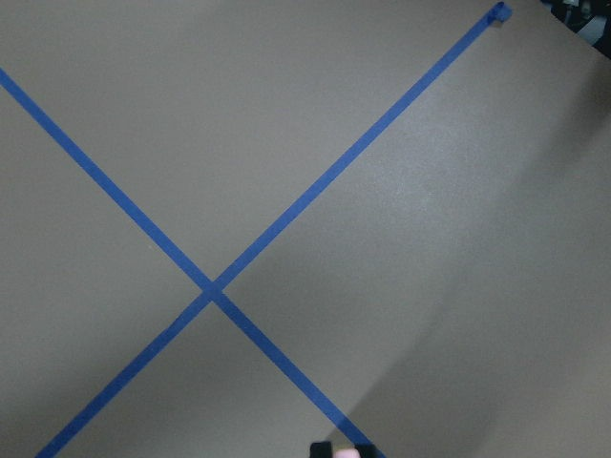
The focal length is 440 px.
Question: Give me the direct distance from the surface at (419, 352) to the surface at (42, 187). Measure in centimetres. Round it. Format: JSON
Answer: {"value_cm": 34}

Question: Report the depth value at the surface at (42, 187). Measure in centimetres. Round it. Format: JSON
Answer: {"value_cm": 37}

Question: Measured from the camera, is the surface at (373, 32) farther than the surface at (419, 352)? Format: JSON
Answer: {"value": true}

